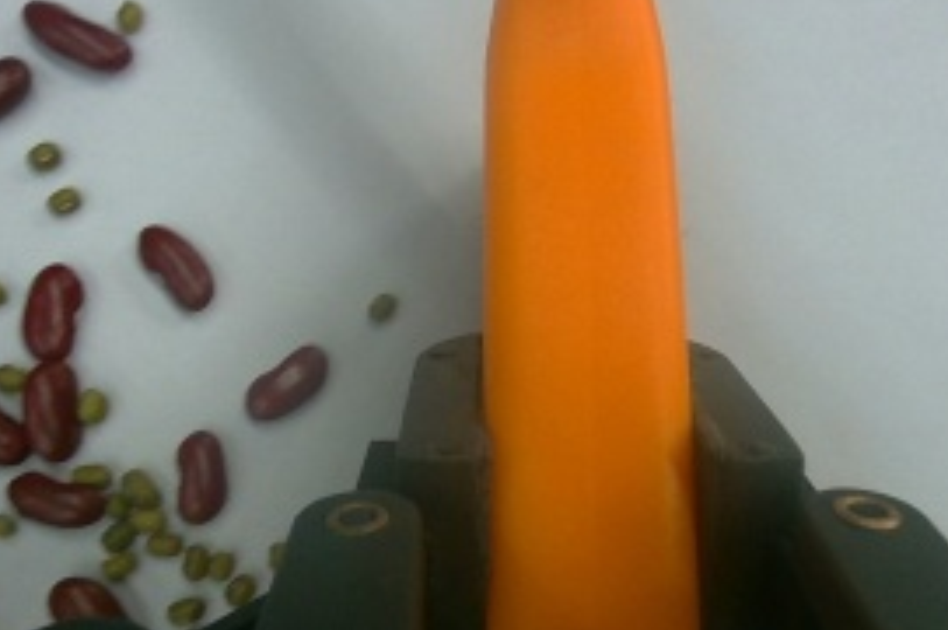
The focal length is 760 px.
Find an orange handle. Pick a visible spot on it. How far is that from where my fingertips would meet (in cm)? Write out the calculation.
Where the fingertips would meet: at (569, 453), depth ≈ 11.2 cm
Orange handle: at (585, 425), depth ≈ 6.7 cm
Forward = object depth - fingertip depth = 6.7 - 11.2 = -4.5 cm
Right of the fingertips ≈ -0.2 cm
Down from the fingertips ≈ -0.5 cm
Total distance = sqrt(forward^2 + right^2 + down^2) = sqrt((-4.5)^2 + (-0.2)^2 + (-0.5)^2) = 4.5 cm
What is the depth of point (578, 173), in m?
0.071
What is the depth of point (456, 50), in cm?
15.6
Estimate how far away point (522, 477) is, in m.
0.067
